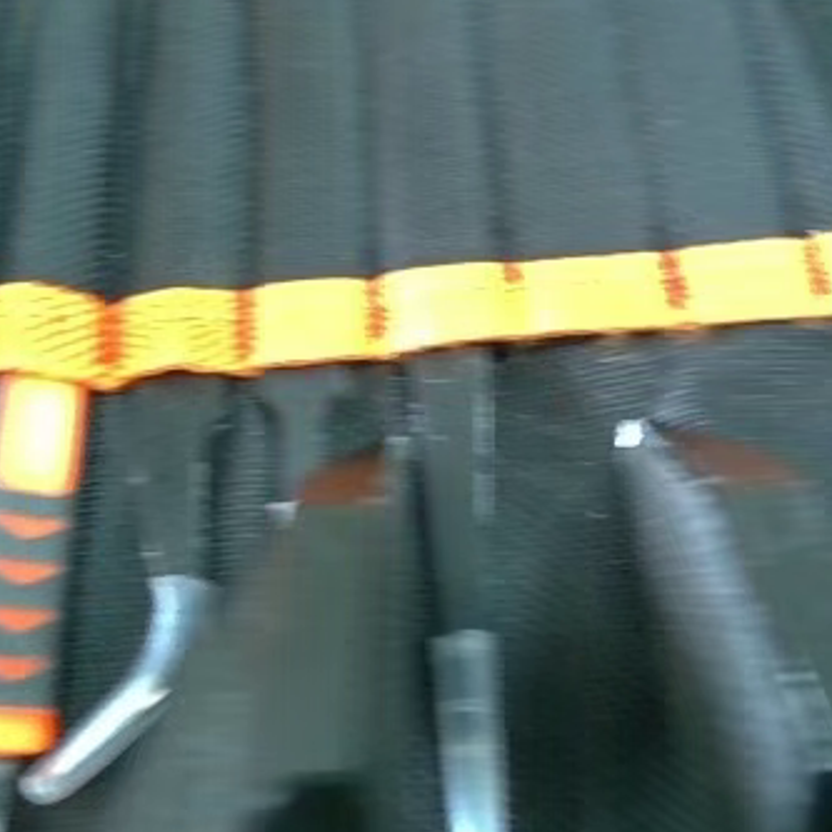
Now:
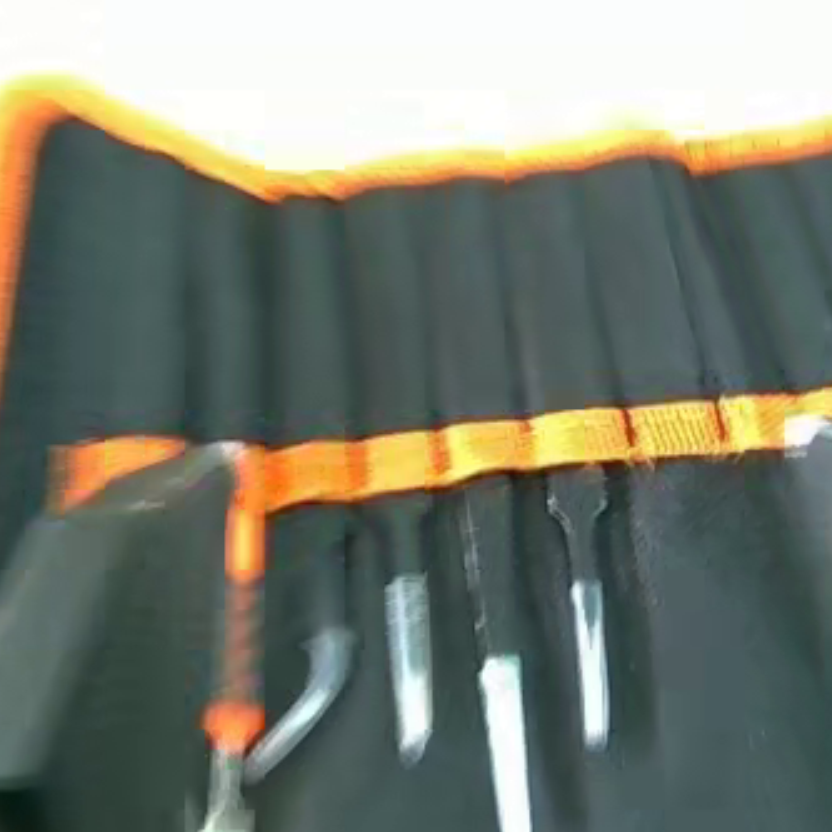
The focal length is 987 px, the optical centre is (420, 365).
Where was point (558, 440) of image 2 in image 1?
[563, 298]
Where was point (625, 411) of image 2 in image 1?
[668, 255]
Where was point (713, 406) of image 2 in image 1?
[805, 247]
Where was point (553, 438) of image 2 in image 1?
[555, 294]
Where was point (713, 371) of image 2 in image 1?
[805, 196]
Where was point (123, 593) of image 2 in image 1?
on the gripper
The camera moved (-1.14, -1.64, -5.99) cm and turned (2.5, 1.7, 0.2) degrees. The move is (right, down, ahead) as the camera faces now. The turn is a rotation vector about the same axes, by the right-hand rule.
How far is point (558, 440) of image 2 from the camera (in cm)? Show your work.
In image 1: (563, 298)
Lens distortion: small
With the camera's turn undone = (563, 298) rotated by (-2.5, -1.7, -0.2) degrees = (533, 341)
Parallax in y = 341 - 440 = -99 px
Pixels from centre = 341 - 365 = -24 px
Depth = (focal length * move down - pixels from centre * move ahead) / parallax = (987 * (-1.64) - (-24) * (-5.99)) / (-99) = (-1618.68 - 143.76) / (-99) = -1762.44 / (-99) = 17.8 cm
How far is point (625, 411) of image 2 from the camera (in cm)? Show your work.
In image 1: (668, 255)
Lens distortion: small
With the camera's turn undone = (668, 255) rotated by (-2.5, -1.7, -0.2) degrees = (636, 298)
Parallax in y = 298 - 411 = -113 px
Pixels from centre = 298 - 365 = -67 px
Depth = (focal length * move down - pixels from centre * move ahead) / parallax = (987 * (-1.64) - (-67) * (-5.99)) / (-113) = (-1618.68 - 401.33) / (-113) = -2020.01 / (-113) = 17.9 cm
